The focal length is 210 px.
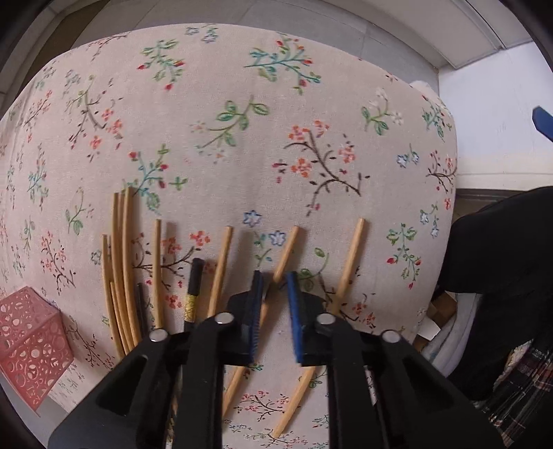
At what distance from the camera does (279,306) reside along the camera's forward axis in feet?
0.415

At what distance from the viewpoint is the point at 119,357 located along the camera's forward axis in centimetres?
11.3

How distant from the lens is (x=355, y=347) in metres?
0.062

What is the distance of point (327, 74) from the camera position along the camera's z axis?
4.36 inches

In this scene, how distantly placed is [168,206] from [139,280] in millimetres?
53

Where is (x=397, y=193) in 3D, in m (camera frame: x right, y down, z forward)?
(0.082, -0.022, 0.128)

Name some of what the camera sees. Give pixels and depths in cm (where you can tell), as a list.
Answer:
- floral tablecloth [263,145]: 11.3 cm
- black chopstick [194,287]: 11.1 cm
- pink perforated holder [29,345]

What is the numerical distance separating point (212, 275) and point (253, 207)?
46 mm

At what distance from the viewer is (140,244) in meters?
0.110

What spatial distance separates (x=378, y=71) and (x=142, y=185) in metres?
0.181

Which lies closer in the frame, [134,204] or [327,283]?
[134,204]

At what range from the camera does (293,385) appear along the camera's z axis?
0.456ft

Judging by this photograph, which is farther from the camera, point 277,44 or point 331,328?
point 277,44

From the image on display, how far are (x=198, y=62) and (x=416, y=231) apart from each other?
7.56 inches

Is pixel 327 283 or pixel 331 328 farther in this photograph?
pixel 327 283

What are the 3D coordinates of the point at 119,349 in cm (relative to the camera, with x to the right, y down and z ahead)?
(-12.3, 9.6, 11.1)

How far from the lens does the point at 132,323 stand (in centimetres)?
10.9

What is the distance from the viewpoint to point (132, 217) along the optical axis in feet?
0.352
